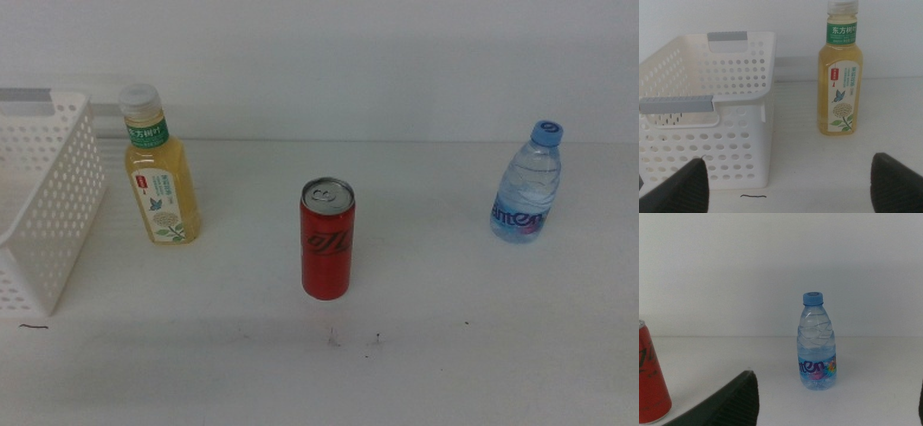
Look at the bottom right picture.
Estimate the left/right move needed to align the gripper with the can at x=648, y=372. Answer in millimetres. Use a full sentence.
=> Measured sideways from the fingers, the position of the can at x=648, y=372 is 258 mm left.
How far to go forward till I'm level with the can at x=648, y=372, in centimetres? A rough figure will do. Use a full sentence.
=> Along where the gripper points, the separation between its tips and the can at x=648, y=372 is 23 cm.
